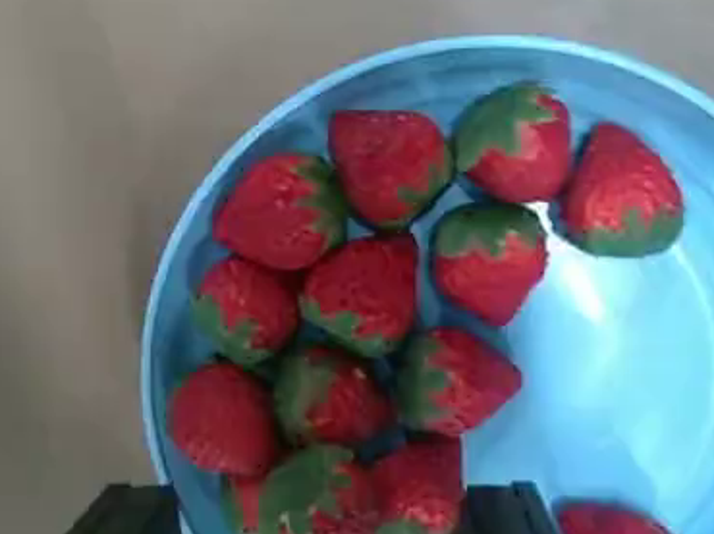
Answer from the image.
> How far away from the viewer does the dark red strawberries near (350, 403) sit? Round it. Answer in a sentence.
The camera is separated from the dark red strawberries near (350, 403) by 20 cm.
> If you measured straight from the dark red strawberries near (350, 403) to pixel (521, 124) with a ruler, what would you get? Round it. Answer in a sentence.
The vector from the dark red strawberries near (350, 403) to pixel (521, 124) has a length of 9 cm.
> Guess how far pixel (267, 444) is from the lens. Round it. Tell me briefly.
The camera sees pixel (267, 444) at a depth of 21 cm.
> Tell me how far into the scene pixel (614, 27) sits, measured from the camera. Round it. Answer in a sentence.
The estimated depth of pixel (614, 27) from the camera is 21 cm.
